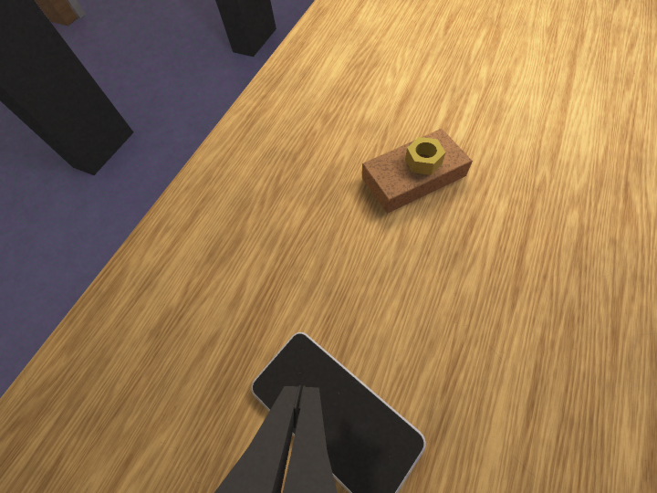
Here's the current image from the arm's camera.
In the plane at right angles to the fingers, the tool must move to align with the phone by 3 cm right and 11 cm down.
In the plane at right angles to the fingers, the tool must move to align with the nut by 12 cm right and 15 cm up.
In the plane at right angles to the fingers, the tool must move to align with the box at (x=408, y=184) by 10 cm right and 11 cm up.
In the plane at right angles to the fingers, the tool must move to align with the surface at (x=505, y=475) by 16 cm right and 15 cm down.
